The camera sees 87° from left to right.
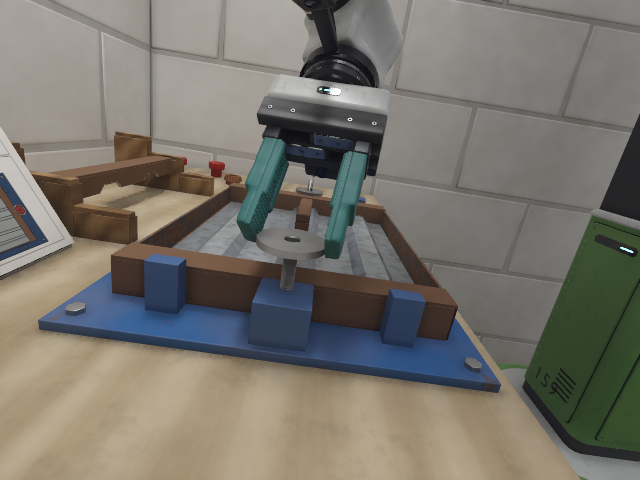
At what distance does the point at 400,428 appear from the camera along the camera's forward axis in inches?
7.65

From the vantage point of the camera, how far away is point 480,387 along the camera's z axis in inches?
9.23

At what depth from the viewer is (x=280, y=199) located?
1.890 feet

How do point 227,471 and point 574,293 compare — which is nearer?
point 227,471

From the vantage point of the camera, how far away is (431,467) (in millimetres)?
174

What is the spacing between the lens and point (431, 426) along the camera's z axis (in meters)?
0.199

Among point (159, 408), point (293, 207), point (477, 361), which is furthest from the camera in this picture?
point (293, 207)

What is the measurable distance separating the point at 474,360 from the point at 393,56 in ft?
0.905

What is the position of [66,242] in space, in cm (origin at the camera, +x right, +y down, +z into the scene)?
(-25.5, 0.3, 33.9)

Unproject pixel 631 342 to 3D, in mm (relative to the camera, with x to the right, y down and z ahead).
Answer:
(519, 171, 563)

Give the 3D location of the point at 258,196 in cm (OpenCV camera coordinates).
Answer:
(-4.2, -2.9, 22.9)

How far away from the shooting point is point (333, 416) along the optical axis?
19.5 centimetres

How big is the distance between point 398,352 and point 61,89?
0.706m

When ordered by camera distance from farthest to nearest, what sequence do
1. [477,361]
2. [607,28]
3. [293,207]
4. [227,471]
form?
1. [607,28]
2. [293,207]
3. [477,361]
4. [227,471]

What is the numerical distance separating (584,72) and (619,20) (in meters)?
0.128

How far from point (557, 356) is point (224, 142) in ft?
3.068

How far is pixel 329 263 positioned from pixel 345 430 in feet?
0.699

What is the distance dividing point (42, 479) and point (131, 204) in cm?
44.5

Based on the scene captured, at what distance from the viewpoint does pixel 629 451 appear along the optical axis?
2.084 feet

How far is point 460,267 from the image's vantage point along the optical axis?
1.032 meters

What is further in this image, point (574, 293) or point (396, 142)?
point (396, 142)

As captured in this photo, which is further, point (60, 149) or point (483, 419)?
point (60, 149)

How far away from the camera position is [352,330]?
26.9 cm
